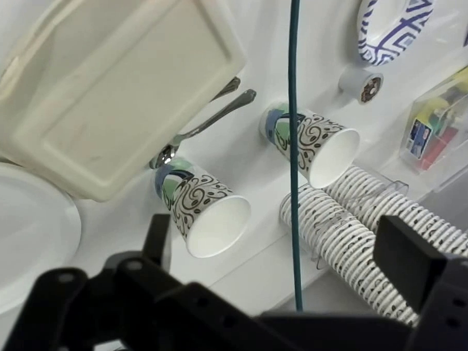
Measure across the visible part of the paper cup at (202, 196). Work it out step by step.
Physical size: about 12.0 cm
Edges: (182, 158), (229, 247)
Size in the image = sqrt((229 - 182)^2 + (247 - 158)^2) = 101 px
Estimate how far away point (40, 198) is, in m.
0.391
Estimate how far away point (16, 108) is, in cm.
27.7
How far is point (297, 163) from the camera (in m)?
0.431
